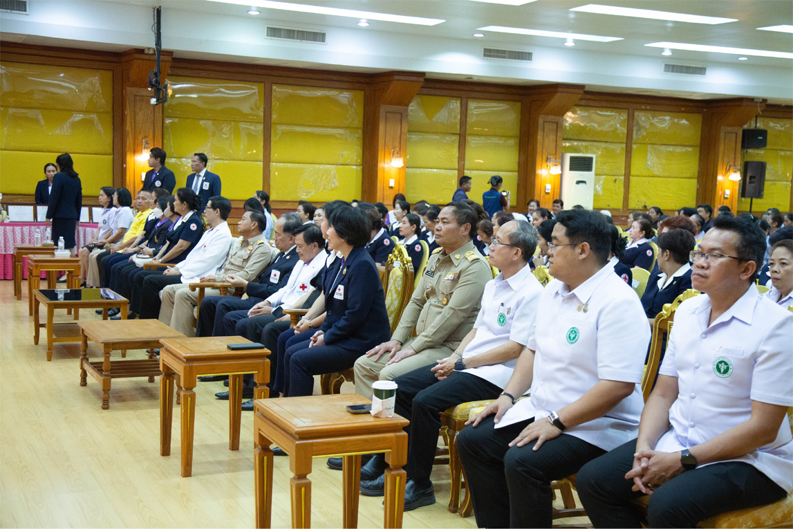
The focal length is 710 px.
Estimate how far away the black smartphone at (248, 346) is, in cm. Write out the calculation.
Opposite edges: (226, 347), (264, 345)
Real size across the line of sight ≈ 18.2 cm
Apparent size = √((264 − 226)² + (347 − 345)²) = 38 px
Distance = focal length × real size / apparent size = 710 × 18.2 / 38 = 340.1 cm
